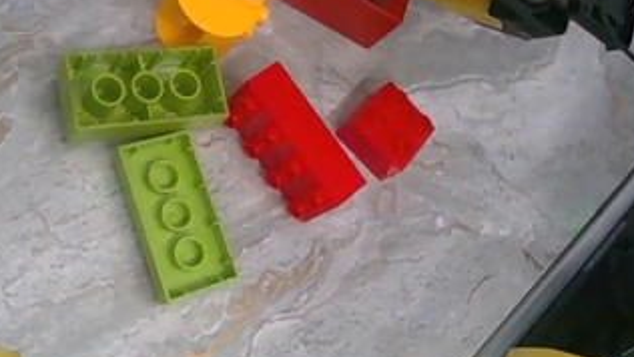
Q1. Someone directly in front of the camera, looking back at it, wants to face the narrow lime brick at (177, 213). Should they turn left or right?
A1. right

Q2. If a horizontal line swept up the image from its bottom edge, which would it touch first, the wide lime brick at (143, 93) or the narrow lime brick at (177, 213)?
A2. the narrow lime brick

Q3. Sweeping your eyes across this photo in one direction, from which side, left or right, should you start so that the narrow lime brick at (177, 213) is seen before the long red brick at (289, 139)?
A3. left

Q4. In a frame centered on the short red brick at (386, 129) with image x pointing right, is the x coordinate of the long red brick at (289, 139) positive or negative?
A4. negative

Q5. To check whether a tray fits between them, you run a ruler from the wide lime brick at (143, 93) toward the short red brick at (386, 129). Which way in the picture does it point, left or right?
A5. right

